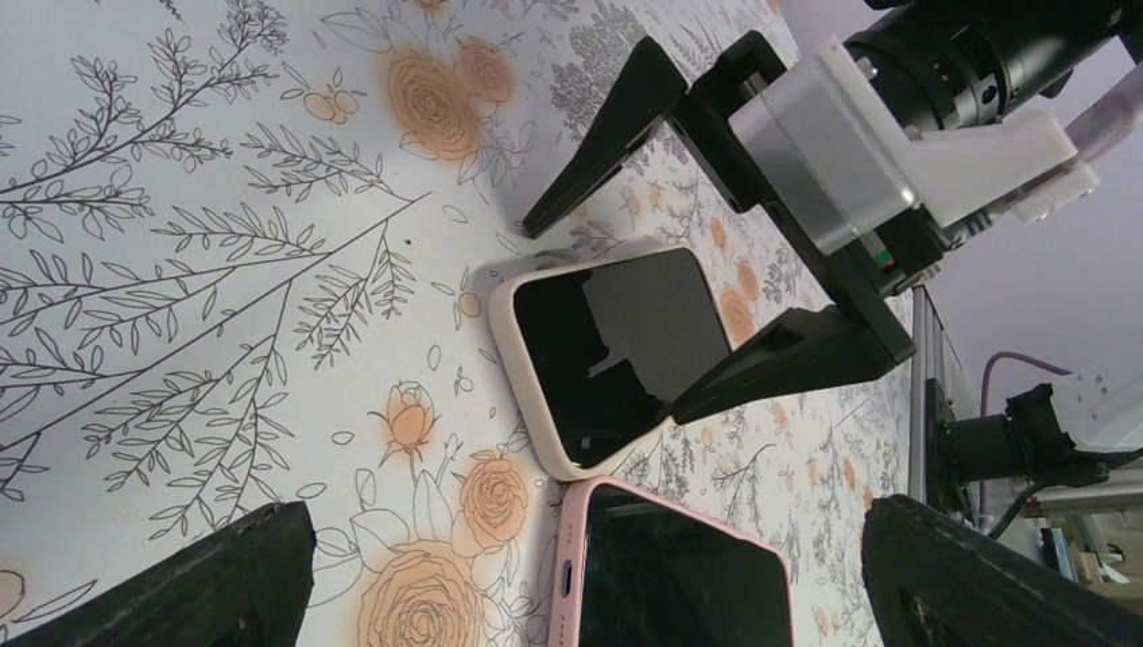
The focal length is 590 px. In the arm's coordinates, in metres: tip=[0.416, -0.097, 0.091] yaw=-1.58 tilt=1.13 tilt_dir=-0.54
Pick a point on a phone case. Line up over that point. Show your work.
Phone case: pixel (573, 515)
Going straight down, the gripper lands at: (349, 558)
Gap right in the picture: about 0.072 m
Gap up in the picture: about 0.017 m
Picture right, in the arm's axes = (cos(yaw), sin(yaw)) = (cos(-1.58), sin(-1.58)) = (-0.009, -1.000)
Picture up, in the arm's axes = (-sin(yaw), cos(yaw)) = (1.000, -0.009)
Move = gap right * picture right + gap up * picture up = 0.072 * (-0.009, -1.000) + 0.017 * (1.000, -0.009) = (0.016, -0.072) m
Target = tip + move = (0.416, -0.097) + (0.016, -0.072) = (0.432, -0.169) m
Length of the move = sqrt(0.016^2 + (-0.072)^2) = 0.074 m
Lined up to begin with (within 0.02 m)? 0.074 >= 0.02, so no
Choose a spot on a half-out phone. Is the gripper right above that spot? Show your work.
Half-out phone: pixel (608, 333)
Going straight down, the gripper lands at: (349, 558)
Gap right in the picture: about 0.090 m
Gap up in the picture: about 0.089 m
Picture right, in the arm's axes = (cos(yaw), sin(yaw)) = (cos(-1.58), sin(-1.58)) = (-0.009, -1.000)
Picture up, in the arm's axes = (-sin(yaw), cos(yaw)) = (1.000, -0.009)
Move = gap right * picture right + gap up * picture up = 0.090 * (-0.009, -1.000) + 0.089 * (1.000, -0.009) = (0.088, -0.091) m
Target = tip + move = (0.416, -0.097) + (0.088, -0.091) = (0.504, -0.188) m
Length of the move = sqrt(0.088^2 + (-0.091)^2) = 0.127 m
Lined up (within 0.02 m)? 0.127 >= 0.02, so no
